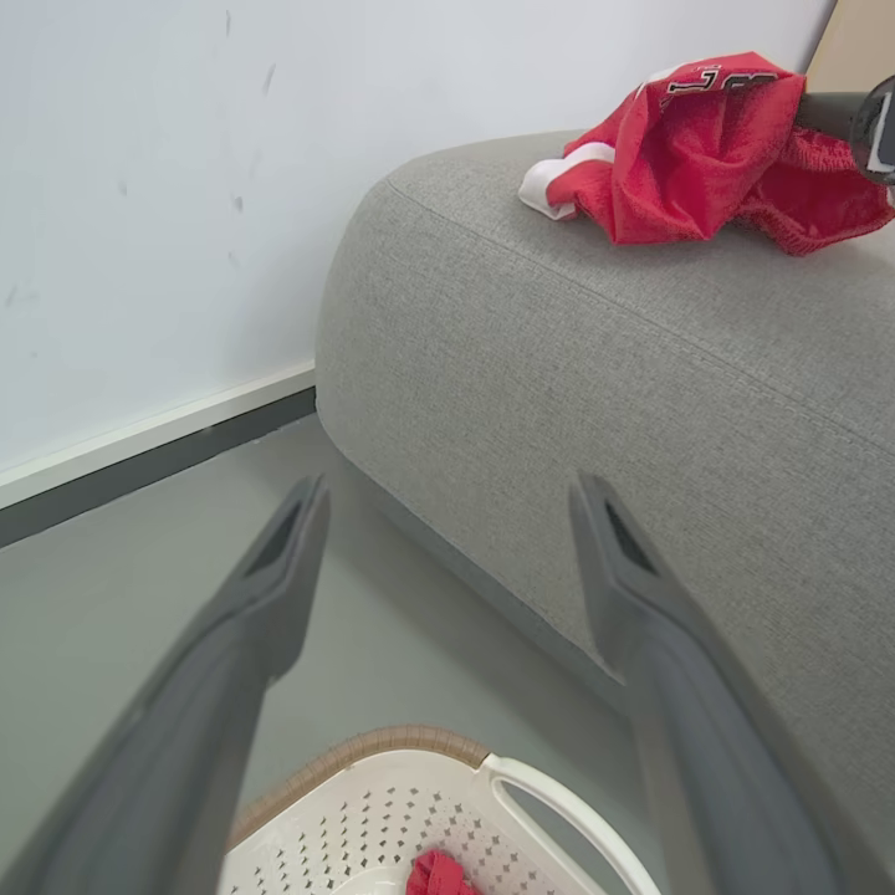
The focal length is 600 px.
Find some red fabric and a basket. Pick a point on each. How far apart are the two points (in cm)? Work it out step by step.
Red fabric: pixel (719, 163), depth ≈ 31.1 cm
Basket: pixel (398, 797), depth ≈ 33.3 cm
Gap in the image plane ≈ 38.5 cm
Depth gap = 33.3 - 31.1 = 2.2 cm
Straight-line distance = √(gap in the image plane² + depth gap²) = √(38.5² + 2.2²) = 38.6 cm
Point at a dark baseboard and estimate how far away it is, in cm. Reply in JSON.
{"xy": [22, 523], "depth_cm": 49.5}
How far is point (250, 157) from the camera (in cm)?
47.5
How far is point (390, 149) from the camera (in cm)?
57.2
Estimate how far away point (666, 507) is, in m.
0.321
